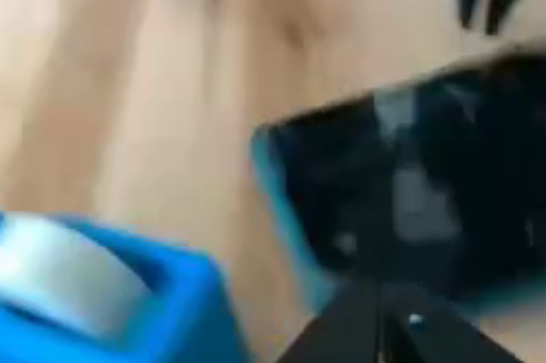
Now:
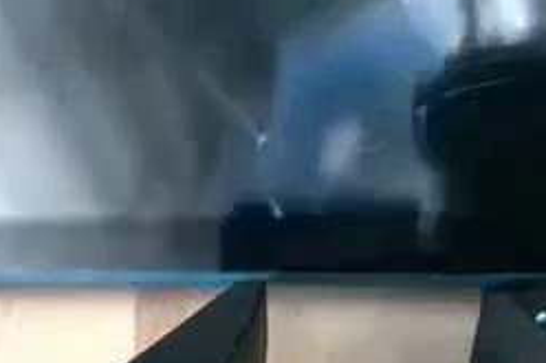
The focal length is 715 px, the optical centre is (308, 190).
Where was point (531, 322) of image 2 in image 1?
on the gripper
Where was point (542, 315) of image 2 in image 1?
on the gripper
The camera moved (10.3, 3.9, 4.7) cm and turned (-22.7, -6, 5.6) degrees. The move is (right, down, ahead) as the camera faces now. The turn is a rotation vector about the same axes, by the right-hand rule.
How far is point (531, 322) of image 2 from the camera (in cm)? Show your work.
Match in image 1: it moves with the camera, so can't triangulate
Depth ≈ 9.0 cm
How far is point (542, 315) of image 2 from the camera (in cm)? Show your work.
Match in image 1: it moves with the camera, so can't triangulate
Depth ≈ 9.1 cm
